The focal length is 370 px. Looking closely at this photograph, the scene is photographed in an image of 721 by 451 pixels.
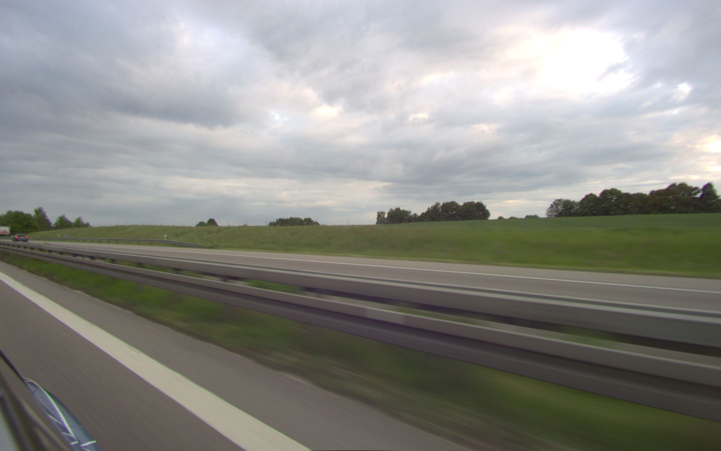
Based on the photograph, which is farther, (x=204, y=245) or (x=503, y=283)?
(x=204, y=245)

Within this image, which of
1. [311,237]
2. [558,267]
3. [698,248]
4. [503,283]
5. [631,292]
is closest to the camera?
[631,292]

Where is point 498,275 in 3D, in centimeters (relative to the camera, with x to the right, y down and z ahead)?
(557, 192, 1453)

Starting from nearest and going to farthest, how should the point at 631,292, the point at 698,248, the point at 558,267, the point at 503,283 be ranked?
the point at 631,292 → the point at 503,283 → the point at 558,267 → the point at 698,248

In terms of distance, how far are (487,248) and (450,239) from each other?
154 inches

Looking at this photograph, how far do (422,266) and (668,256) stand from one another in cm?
1116

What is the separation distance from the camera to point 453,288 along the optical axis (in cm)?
1143

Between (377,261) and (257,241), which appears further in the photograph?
(257,241)

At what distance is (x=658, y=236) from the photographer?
20.8 m

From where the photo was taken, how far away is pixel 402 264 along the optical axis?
19.5 metres

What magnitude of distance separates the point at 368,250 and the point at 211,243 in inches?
894

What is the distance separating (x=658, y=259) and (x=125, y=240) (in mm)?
67816

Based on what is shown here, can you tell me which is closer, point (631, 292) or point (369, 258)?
point (631, 292)

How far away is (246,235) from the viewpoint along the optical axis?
43629mm

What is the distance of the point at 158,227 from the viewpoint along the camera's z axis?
75542mm

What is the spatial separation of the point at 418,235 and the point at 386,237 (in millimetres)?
3053

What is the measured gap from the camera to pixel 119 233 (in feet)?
252

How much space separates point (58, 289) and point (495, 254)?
19.7 m

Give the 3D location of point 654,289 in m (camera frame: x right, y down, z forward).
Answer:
(8.76, 1.85, 10.96)

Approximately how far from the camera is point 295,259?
23.8 m

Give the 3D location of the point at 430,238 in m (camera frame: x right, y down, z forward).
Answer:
(5.53, 1.02, 27.53)

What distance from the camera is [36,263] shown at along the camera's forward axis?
1588 cm

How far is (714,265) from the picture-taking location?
1522 centimetres
